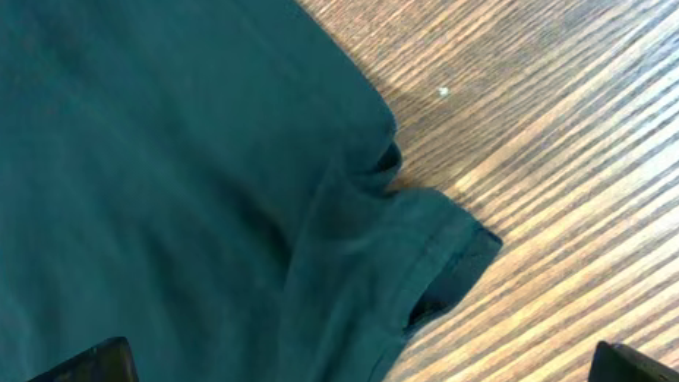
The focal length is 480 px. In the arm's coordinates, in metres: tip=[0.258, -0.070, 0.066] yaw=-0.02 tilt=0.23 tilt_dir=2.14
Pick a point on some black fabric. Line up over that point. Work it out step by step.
Black fabric: at (154, 154)
Where the gripper would land: (401, 238)
Offset right in the picture ≈ -0.094 m
Offset up in the picture ≈ 0.026 m
Picture right, in the arm's axes = (cos(yaw), sin(yaw)) = (cos(-0.02), sin(-0.02)) = (1.000, -0.020)
Picture up, in the arm's axes = (-sin(yaw), cos(yaw)) = (0.020, 1.000)
Move = offset right · picture right + offset up · picture up = -0.094 · (1.000, -0.020) + 0.026 · (0.020, 1.000) = (-0.093, 0.028) m
New position = tip + move = (0.258, -0.070) + (-0.093, 0.028) = (0.165, -0.042) m
Length of the move = √((-0.093)² + 0.028²) = 0.097 m
Lined up already (within 0.02 m)? 0.097 ≥ 0.02, so no
